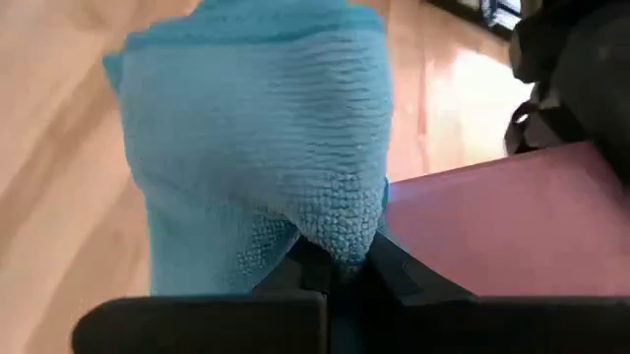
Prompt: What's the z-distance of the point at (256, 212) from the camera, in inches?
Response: 3.7

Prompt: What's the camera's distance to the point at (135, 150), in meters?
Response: 0.104

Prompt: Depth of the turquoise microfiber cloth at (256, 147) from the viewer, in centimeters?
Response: 8.8

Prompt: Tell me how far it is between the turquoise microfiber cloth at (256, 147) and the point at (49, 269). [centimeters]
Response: 15.1

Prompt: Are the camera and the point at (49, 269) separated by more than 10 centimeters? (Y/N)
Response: Y.

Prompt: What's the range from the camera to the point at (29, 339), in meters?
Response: 0.145

